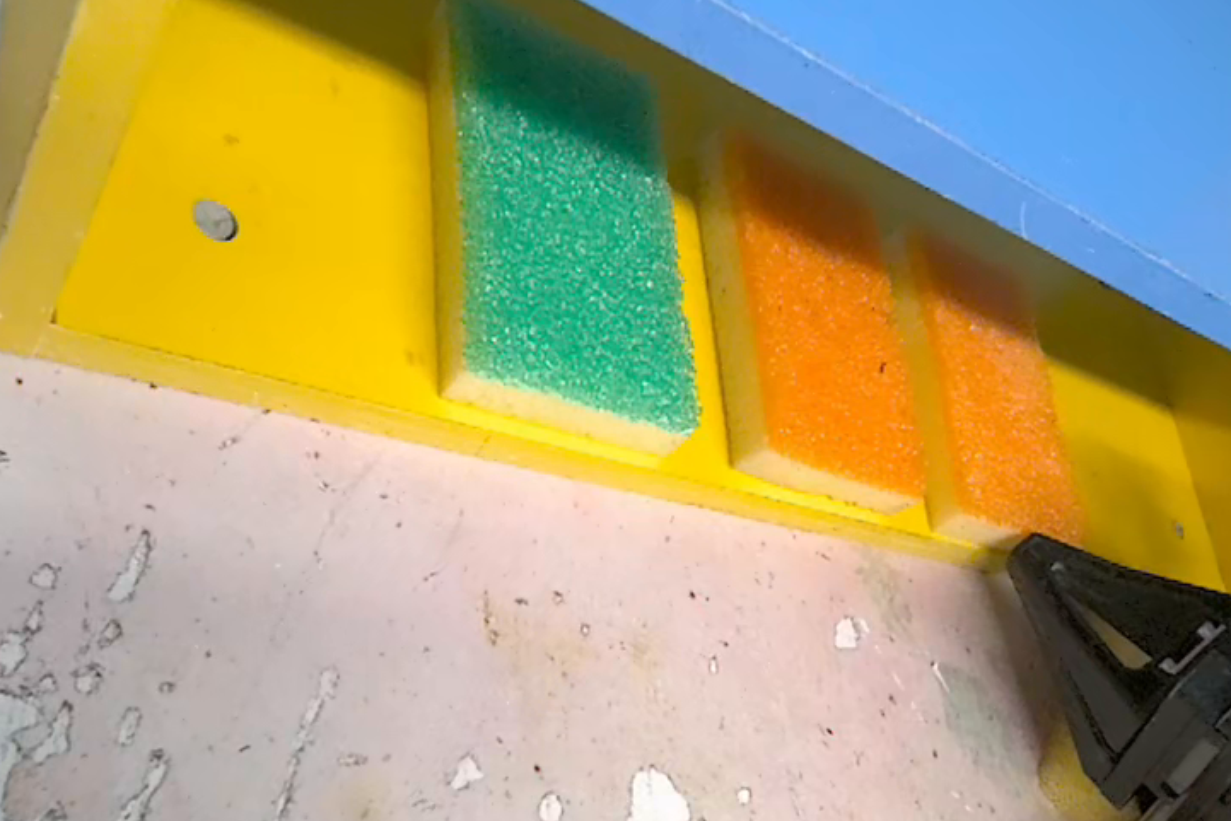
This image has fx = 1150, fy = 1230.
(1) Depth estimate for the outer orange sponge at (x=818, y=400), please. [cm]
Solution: 35.2 cm
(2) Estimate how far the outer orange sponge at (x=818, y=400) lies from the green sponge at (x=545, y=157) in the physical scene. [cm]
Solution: 10.3 cm
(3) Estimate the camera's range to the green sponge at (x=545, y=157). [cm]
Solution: 31.2 cm
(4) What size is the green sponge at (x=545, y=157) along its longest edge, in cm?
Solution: 11.5 cm
